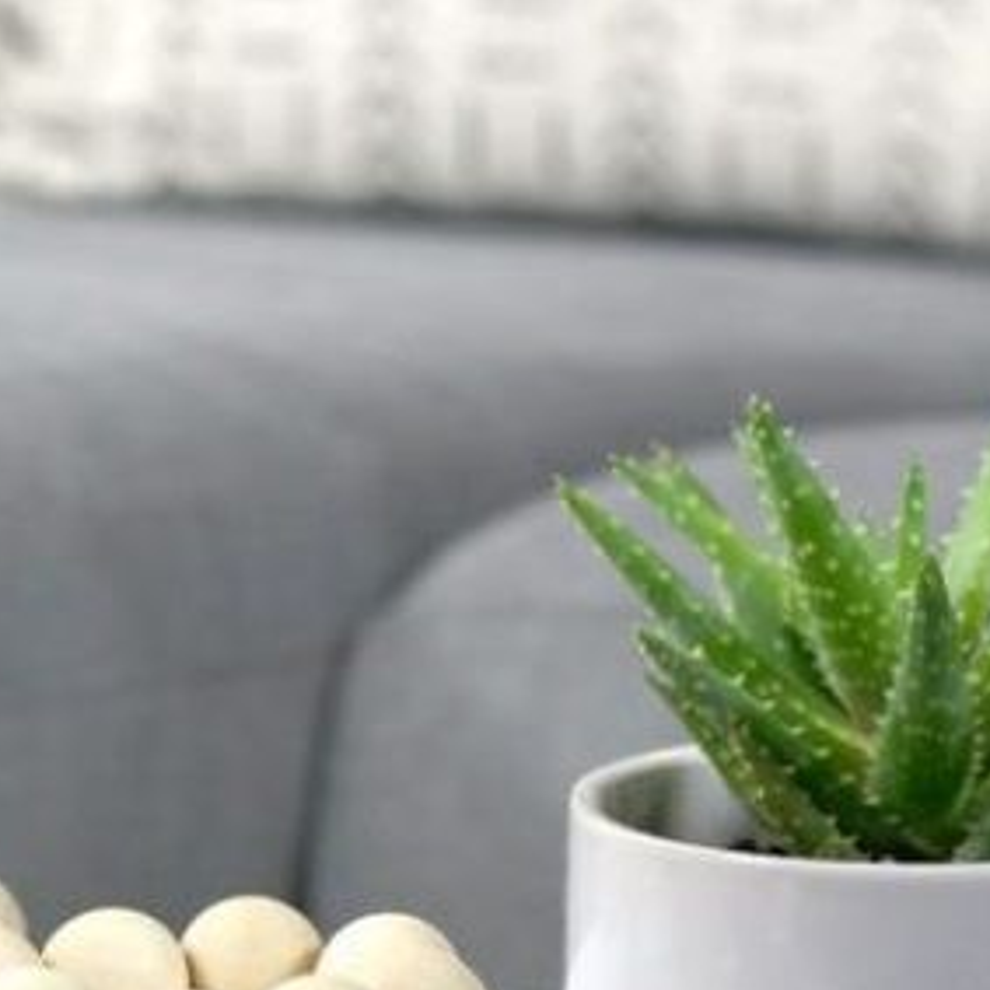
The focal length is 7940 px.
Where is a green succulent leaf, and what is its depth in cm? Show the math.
Pixel: (827, 561)
Edges: (760, 404), (879, 704)
Apparent size = √((879 − 760)² + (704 − 404)²) = 323 px
True size ≈ 6.1 cm
Distance = focal length × true size / apparent size = 7940 × 6.1 / 323 = 150.0 cm
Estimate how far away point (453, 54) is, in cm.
280.4
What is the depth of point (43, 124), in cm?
291.1
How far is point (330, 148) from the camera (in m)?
2.837
